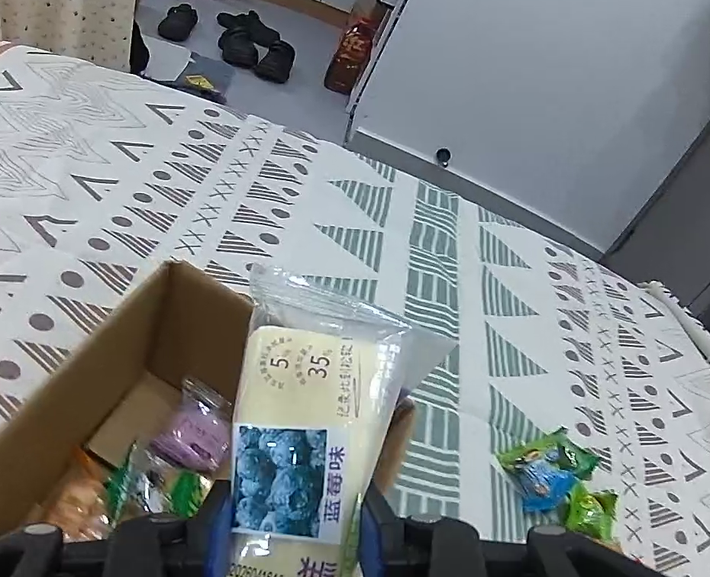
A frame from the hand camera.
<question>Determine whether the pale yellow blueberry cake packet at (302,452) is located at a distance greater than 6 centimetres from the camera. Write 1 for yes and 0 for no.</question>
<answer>1</answer>
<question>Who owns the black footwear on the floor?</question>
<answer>The photo cannot show the owner</answer>
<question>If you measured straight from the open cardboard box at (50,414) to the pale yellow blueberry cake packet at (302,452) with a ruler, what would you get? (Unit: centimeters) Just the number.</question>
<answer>14.6</answer>
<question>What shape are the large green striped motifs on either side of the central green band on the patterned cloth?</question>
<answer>Triangular</answer>
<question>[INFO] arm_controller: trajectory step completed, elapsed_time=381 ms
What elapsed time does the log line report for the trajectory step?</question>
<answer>381 ms</answer>
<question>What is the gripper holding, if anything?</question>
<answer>A packaged blueberry-flavoured snack</answer>
